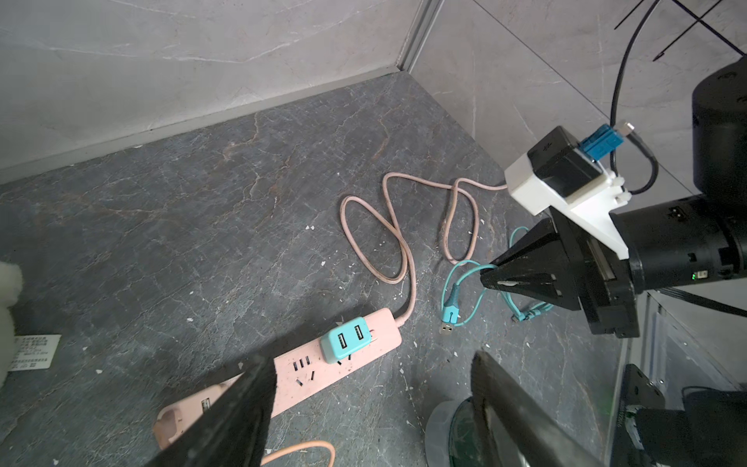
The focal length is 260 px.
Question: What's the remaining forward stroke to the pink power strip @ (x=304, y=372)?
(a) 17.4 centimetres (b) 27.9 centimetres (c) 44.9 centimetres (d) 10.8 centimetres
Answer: d

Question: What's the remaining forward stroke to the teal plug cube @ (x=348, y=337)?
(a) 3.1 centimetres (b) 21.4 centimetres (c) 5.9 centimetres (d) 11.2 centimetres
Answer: d

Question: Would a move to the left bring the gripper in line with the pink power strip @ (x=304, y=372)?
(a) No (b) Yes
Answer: b

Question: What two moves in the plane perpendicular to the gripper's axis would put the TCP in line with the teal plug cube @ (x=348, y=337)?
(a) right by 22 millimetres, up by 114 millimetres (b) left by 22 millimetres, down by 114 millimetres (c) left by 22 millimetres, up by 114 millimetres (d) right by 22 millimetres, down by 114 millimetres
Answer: b

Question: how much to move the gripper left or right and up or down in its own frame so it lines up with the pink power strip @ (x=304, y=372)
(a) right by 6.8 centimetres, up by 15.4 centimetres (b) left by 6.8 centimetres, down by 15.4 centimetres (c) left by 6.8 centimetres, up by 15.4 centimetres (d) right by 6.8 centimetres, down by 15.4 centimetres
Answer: b

